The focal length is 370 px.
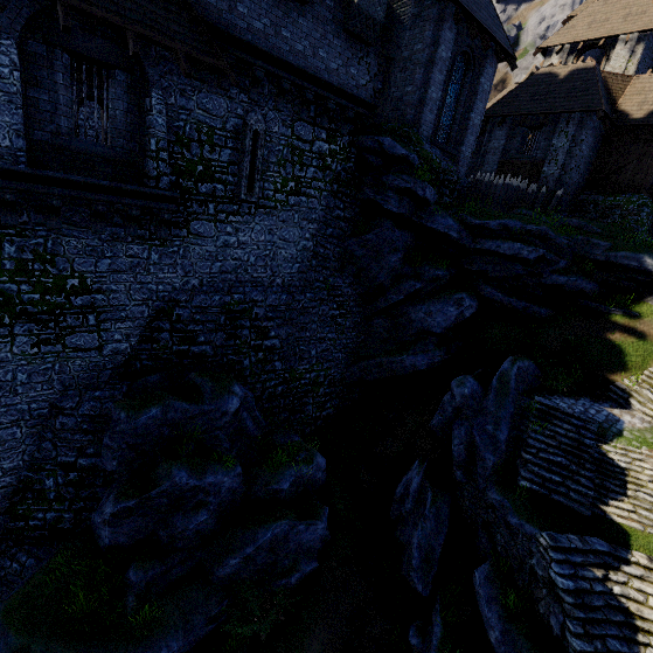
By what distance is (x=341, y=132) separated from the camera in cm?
1453

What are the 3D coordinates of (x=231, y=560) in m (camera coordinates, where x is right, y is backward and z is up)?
(-2.92, -11.01, -7.19)

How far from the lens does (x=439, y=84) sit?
17.0m

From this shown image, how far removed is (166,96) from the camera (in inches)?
408

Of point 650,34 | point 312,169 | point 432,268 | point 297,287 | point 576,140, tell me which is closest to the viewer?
point 312,169

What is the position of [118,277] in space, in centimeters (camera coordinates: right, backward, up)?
(-620, -1092, 144)

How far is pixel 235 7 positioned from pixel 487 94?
14.2 meters

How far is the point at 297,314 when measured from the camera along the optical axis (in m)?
15.7

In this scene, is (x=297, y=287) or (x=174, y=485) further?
(x=297, y=287)

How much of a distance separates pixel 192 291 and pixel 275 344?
157 inches

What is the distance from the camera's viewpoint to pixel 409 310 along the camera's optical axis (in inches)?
707

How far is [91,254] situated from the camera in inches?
404

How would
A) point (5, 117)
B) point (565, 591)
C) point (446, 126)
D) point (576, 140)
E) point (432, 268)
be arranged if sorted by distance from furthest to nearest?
1. point (576, 140)
2. point (446, 126)
3. point (432, 268)
4. point (565, 591)
5. point (5, 117)

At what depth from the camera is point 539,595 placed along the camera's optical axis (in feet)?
34.9

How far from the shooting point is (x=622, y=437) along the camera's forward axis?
13953mm

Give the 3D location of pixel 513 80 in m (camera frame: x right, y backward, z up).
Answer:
(32.69, -69.67, 43.20)

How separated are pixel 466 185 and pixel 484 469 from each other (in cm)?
1502

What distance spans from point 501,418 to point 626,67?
26182 mm

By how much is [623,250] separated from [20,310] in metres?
23.9

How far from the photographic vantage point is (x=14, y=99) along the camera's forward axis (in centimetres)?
821

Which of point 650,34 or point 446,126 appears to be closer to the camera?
point 446,126

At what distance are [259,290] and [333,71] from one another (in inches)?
309

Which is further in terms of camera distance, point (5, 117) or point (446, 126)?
point (446, 126)
